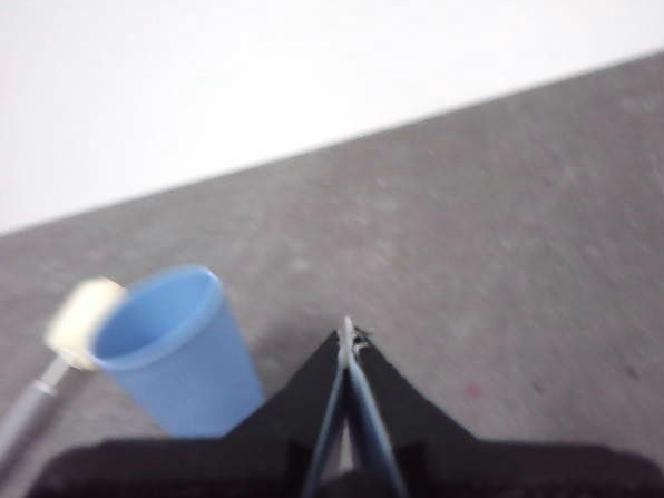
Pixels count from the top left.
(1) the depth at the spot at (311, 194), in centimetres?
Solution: 63.7
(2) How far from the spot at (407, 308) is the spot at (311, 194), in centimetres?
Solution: 28.5
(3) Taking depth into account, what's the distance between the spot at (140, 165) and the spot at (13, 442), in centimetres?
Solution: 50.6
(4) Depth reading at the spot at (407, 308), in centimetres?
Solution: 39.1
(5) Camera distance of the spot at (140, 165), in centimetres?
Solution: 82.4
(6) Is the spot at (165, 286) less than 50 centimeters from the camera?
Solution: yes
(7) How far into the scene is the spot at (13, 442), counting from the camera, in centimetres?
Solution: 41.3
